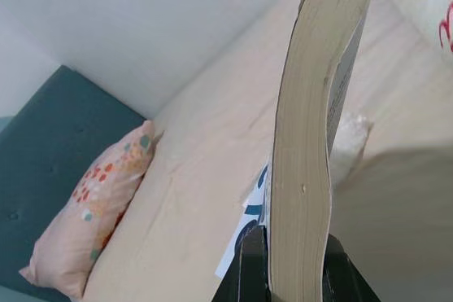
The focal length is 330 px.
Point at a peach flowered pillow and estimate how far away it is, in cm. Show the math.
Location: (89, 203)
Opposite edges: (49, 287), (128, 133)
Size in pixels = √((128 − 49)² + (287 − 133)²) = 173 px
Real size ≈ 62.0 cm
Depth = focal length × real size / size in pixels = 330 × 62.0 / 173 = 118.3 cm
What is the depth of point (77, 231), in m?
1.112
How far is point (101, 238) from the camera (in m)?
1.130
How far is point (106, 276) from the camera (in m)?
0.911
